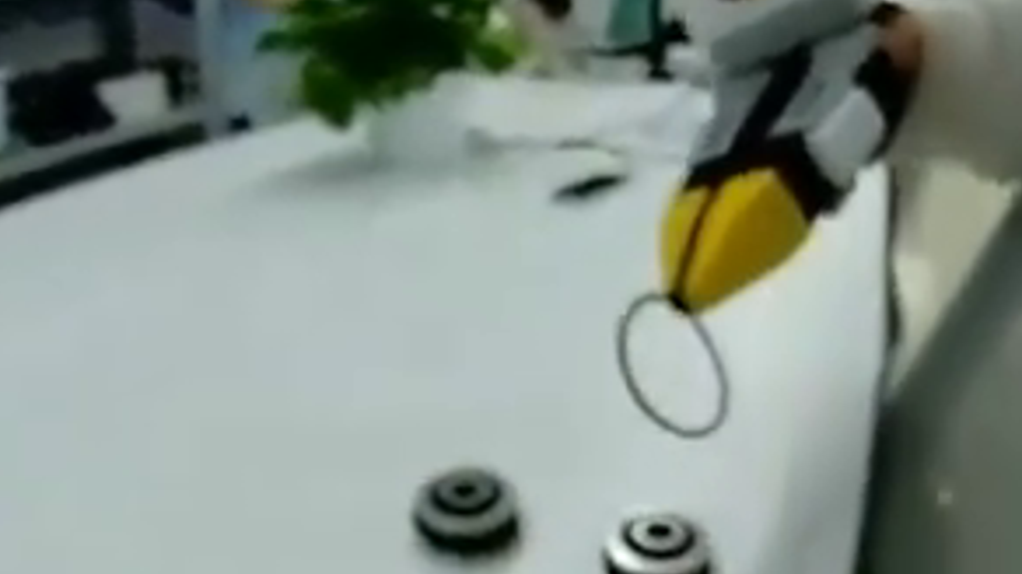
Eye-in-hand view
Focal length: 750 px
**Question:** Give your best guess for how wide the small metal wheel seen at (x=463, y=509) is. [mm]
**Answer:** 41 mm

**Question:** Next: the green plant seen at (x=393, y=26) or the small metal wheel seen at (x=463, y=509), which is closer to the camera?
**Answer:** the small metal wheel

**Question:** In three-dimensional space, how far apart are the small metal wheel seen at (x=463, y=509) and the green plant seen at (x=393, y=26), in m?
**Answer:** 0.734 m

